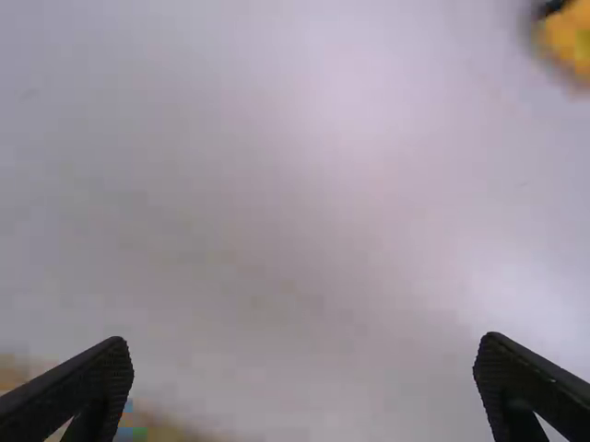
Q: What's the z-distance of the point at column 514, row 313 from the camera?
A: The camera sees the point at column 514, row 313 at a depth of 9.0 in.
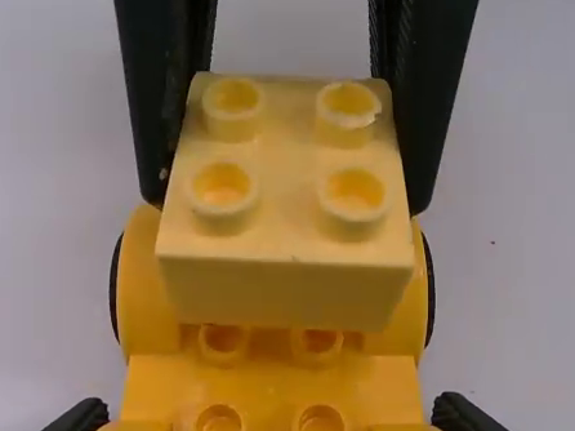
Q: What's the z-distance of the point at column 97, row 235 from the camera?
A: The camera sees the point at column 97, row 235 at a depth of 5.2 in.
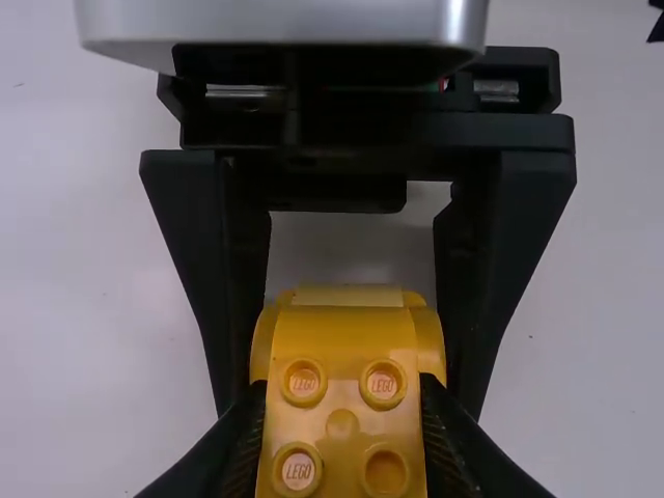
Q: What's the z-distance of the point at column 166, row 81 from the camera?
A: The camera sees the point at column 166, row 81 at a depth of 3.9 in.
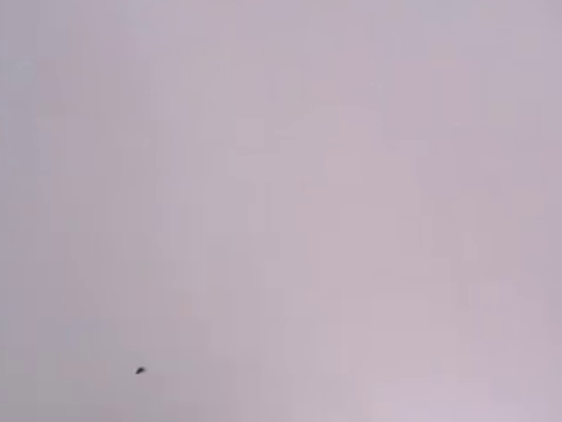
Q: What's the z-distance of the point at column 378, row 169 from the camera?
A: The camera sees the point at column 378, row 169 at a depth of 11.7 in.
